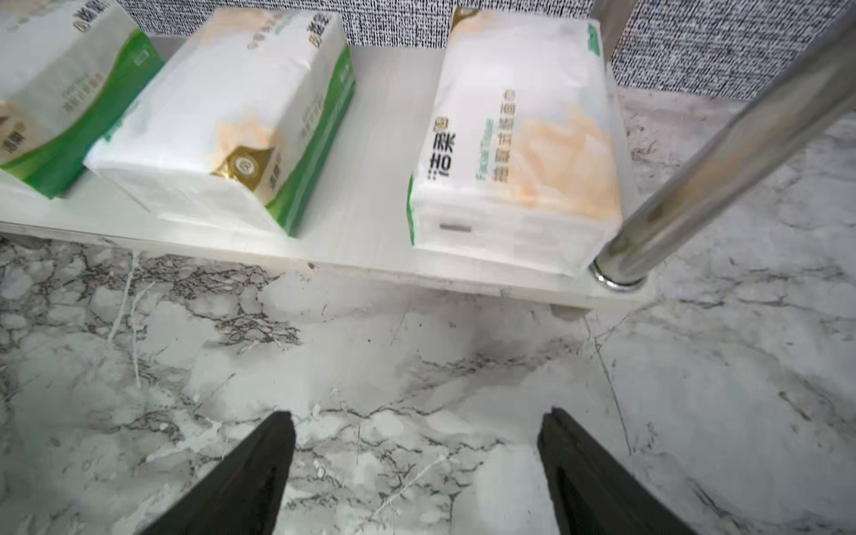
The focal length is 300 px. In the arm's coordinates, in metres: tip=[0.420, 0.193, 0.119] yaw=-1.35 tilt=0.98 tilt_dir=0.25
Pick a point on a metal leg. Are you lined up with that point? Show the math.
Metal leg: pixel (729, 173)
Going straight down, the gripper lands at: (426, 435)
Offset right in the image ≈ 0.100 m
Offset up in the image ≈ 0.066 m
Image right, in the arm's axes = (cos(yaw), sin(yaw)) = (cos(-1.35), sin(-1.35)) = (0.219, -0.976)
Image up, in the arm's axes = (-sin(yaw), cos(yaw)) = (0.976, 0.219)
Move = offset right × image right + offset up × image up = 0.100 × (0.219, -0.976) + 0.066 × (0.976, 0.219) = (0.086, -0.083) m
Goal = tip + move = (0.420, 0.193) + (0.086, -0.083) = (0.506, 0.110) m
Length of the move = √(0.086² + (-0.083)²) = 0.120 m
Lined up (within 0.02 m)? 0.120 ≥ 0.02, so no
